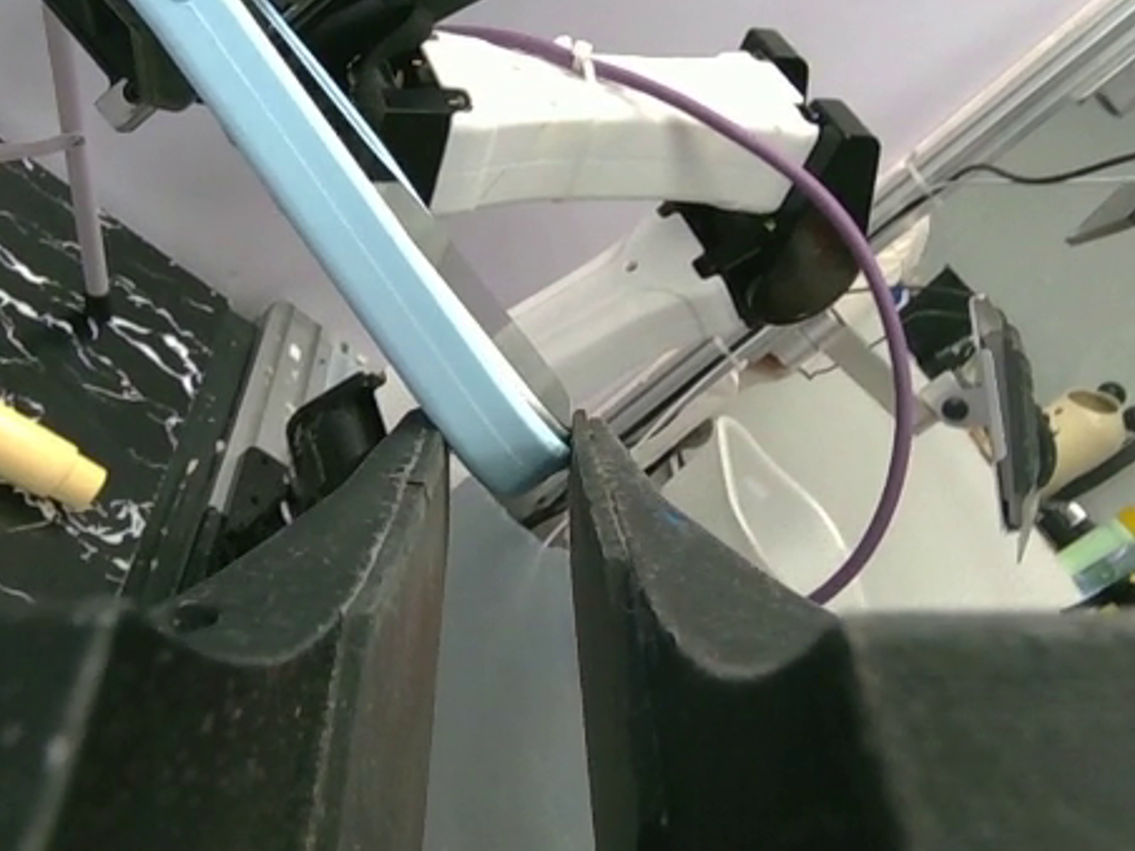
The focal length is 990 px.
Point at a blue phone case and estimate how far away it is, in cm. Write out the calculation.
Location: (495, 425)
Edges: (207, 102), (275, 50)
Size in pixels = sqrt((275 - 207)**2 + (102 - 50)**2) = 86 px
Real size ~ 1.2 cm
Distance = focal length * real size / size in pixels = 990 * 1.2 / 86 = 13.8 cm
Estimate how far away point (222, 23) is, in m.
0.134
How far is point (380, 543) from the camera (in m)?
0.092
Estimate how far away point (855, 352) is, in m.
0.846
